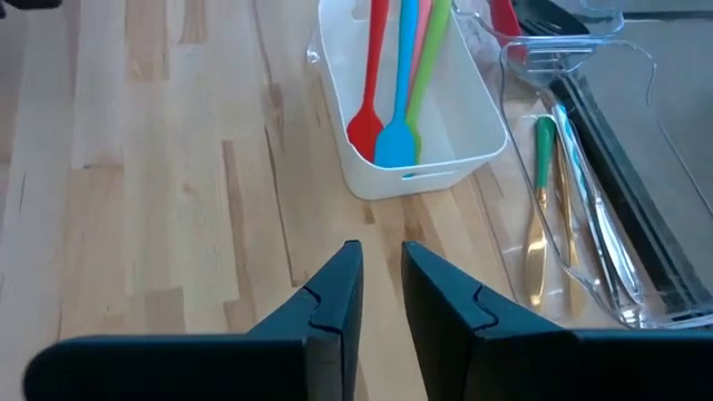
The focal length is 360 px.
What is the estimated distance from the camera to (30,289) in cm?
27.7

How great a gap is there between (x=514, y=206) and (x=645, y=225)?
141 mm

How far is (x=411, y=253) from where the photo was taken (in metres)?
0.096

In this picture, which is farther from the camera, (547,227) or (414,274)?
(547,227)

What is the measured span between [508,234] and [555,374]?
1.155 ft

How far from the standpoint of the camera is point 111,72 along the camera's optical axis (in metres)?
0.367

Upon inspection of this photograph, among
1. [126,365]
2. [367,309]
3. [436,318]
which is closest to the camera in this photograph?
[126,365]

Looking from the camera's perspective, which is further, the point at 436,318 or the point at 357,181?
the point at 357,181

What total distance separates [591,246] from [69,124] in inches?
20.75

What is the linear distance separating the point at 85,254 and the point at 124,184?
0.067 metres

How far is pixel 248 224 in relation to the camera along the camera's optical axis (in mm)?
326

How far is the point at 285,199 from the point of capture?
1.121ft

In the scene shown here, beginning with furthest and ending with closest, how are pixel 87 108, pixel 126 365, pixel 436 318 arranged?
pixel 87 108 → pixel 436 318 → pixel 126 365

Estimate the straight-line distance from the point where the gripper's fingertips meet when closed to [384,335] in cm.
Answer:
22.2

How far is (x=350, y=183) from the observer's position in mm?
340

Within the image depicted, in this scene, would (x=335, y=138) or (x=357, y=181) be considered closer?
(x=357, y=181)

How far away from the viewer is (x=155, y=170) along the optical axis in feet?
1.091

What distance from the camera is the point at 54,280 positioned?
283mm

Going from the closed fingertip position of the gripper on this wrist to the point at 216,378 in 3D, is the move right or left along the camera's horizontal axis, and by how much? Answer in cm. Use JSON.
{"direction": "left", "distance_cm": 2.4}

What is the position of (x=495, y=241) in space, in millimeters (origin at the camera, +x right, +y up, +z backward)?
(139, -44, -360)

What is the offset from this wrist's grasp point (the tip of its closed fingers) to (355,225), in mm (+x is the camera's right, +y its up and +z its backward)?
(-10, -8, -234)

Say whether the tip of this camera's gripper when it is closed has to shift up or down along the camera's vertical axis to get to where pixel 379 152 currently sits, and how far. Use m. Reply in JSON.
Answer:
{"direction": "up", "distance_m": 0.062}

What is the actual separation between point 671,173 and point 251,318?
0.501 m

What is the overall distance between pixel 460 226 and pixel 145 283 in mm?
287

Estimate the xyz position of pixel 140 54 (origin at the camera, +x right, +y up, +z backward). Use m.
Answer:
(-0.227, 0.152, -0.381)

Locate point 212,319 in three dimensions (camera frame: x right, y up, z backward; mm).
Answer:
(-115, -98, -291)

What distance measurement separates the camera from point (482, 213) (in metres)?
0.371
